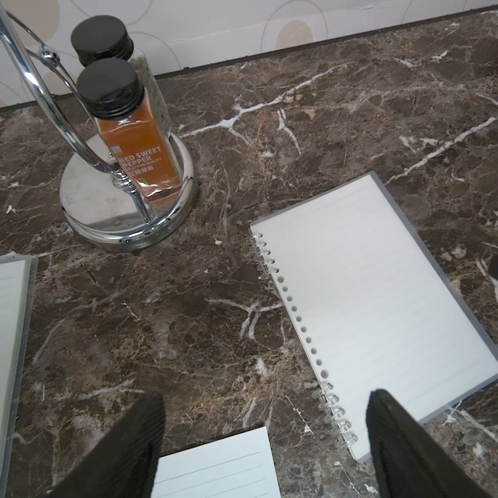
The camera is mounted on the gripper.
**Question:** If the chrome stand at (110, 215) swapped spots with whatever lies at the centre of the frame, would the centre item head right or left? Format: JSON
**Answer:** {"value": "left"}

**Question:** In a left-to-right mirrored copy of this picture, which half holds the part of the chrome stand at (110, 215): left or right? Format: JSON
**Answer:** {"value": "right"}

